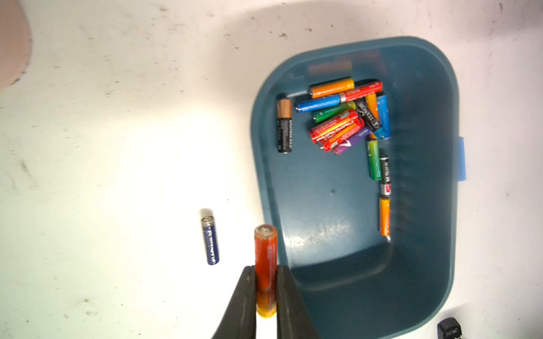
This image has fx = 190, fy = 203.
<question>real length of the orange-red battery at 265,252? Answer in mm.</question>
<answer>I make the orange-red battery at 265,252 about 44 millimeters.</answer>
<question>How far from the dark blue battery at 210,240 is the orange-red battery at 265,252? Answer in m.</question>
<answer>About 0.135 meters, straight-line.</answer>
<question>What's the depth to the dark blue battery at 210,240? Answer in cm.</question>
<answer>That's 19.7 centimeters.</answer>
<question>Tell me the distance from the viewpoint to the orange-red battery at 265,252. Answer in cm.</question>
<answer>It's 8.2 centimeters away.</answer>
